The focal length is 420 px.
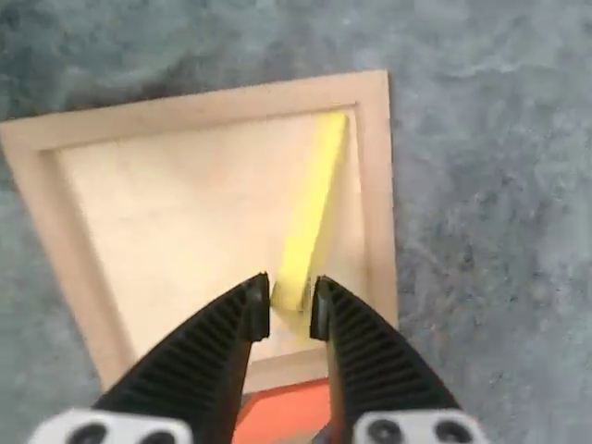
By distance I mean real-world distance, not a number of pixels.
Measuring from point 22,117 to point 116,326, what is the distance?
0.275 feet

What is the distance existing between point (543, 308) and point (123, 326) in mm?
192

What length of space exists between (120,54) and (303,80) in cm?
6.0

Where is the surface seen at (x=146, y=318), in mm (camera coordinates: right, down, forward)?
(-58, 41, 169)

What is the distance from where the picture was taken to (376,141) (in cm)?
15.3

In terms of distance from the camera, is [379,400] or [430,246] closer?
[379,400]

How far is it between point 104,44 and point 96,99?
18 mm

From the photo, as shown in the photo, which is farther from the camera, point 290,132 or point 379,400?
point 290,132

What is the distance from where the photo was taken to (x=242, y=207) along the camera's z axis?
0.158 m

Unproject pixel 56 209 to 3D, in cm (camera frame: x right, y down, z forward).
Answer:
(-8.3, -0.3, 15.1)

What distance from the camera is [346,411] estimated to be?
0.261 feet

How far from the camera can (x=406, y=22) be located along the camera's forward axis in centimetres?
14.7

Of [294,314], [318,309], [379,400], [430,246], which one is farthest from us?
[430,246]

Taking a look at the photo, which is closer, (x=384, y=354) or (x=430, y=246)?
(x=384, y=354)

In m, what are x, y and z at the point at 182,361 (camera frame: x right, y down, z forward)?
(-0.023, 0.031, 0.091)

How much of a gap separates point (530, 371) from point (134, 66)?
0.232 m

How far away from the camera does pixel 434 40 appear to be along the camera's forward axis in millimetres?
150

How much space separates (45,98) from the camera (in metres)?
0.138

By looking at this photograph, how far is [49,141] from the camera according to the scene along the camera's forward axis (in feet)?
0.450

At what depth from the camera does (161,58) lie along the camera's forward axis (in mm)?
139

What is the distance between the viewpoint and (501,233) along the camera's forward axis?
0.184 m

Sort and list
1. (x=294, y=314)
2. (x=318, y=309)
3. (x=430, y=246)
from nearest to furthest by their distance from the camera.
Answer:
(x=318, y=309) < (x=294, y=314) < (x=430, y=246)

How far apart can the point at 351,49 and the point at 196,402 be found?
12.1cm
